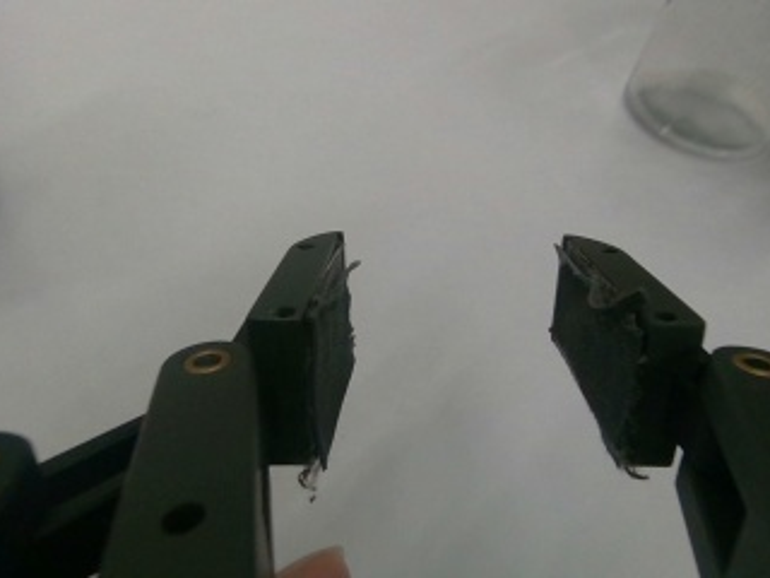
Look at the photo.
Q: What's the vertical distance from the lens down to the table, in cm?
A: 15 cm
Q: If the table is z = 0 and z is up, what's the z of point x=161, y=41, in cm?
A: 0 cm
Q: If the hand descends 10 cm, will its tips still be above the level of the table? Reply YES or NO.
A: NO
